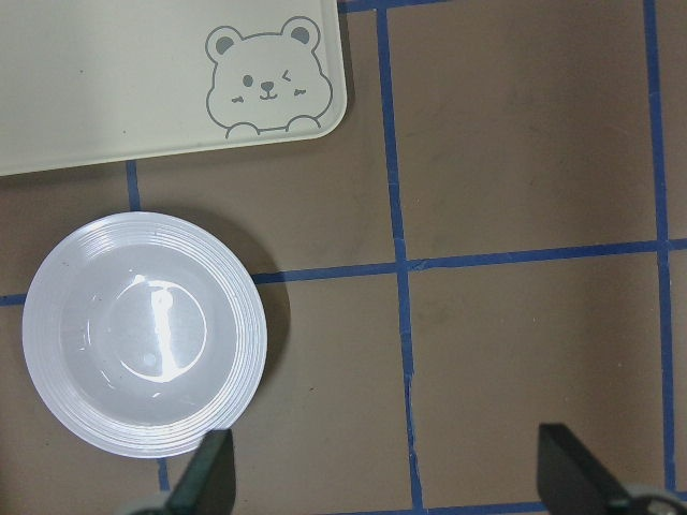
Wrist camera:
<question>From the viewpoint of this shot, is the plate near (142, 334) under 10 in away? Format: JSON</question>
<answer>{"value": false}</answer>
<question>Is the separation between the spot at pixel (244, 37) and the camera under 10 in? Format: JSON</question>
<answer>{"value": false}</answer>
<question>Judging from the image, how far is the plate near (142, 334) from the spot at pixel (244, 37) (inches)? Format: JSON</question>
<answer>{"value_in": 11.6}</answer>
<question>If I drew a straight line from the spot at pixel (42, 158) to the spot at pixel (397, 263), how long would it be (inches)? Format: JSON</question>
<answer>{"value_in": 13.8}</answer>
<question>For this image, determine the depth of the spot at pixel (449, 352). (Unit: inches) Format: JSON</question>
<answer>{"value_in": 18.6}</answer>
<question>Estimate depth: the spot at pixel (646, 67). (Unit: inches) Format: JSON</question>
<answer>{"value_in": 17.5}</answer>
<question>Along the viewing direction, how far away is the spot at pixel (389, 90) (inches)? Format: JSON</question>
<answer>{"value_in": 17.9}</answer>
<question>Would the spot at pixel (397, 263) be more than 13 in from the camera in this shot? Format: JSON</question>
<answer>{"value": true}</answer>
